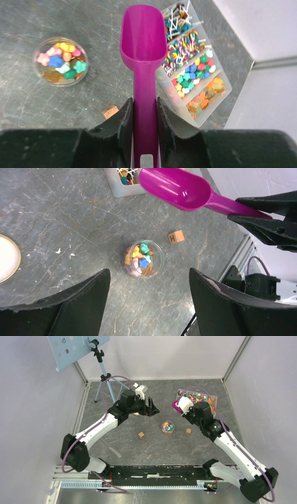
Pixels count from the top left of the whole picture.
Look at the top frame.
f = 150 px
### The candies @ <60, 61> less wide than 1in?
nope

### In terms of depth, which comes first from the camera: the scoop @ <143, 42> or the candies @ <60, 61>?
the scoop

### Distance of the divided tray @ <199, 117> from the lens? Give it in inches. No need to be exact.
16in

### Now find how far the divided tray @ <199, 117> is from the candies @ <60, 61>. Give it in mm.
354mm

